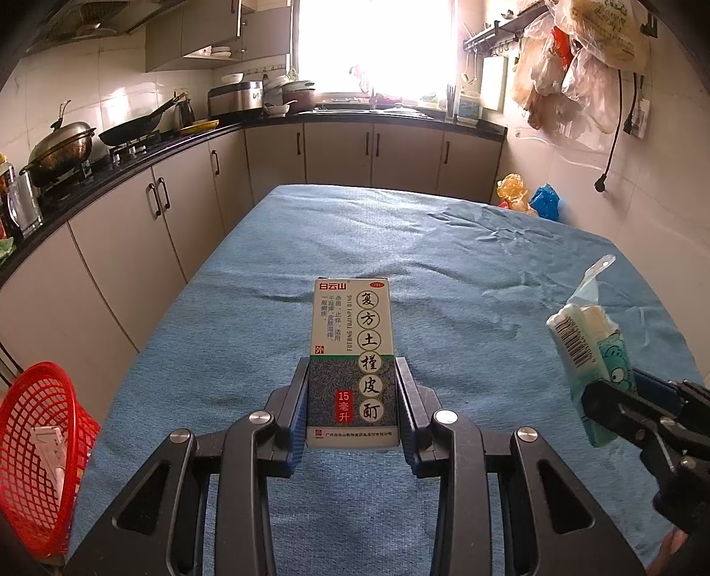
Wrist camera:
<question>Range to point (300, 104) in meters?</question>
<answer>1.398</answer>
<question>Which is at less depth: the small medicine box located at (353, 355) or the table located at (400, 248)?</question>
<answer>small medicine box</answer>
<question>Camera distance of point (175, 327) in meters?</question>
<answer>0.191</answer>
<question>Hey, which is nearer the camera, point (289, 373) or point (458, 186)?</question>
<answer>point (289, 373)</answer>
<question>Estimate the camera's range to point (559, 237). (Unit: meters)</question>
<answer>0.360</answer>
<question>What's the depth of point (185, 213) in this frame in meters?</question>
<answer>0.947</answer>
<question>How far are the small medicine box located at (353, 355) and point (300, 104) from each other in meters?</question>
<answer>1.808</answer>
